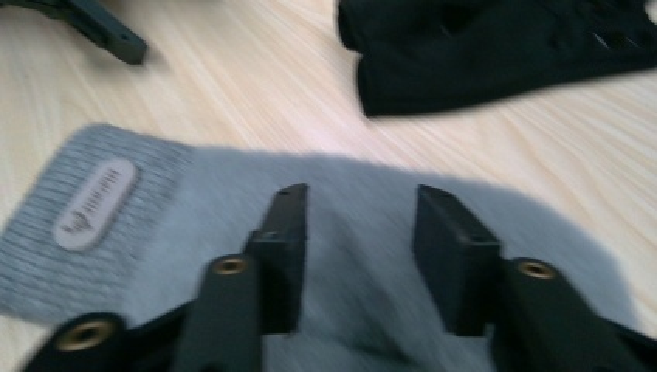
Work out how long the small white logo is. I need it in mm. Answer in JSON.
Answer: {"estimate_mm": 48}
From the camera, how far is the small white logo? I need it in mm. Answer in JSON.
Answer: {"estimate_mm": 153}
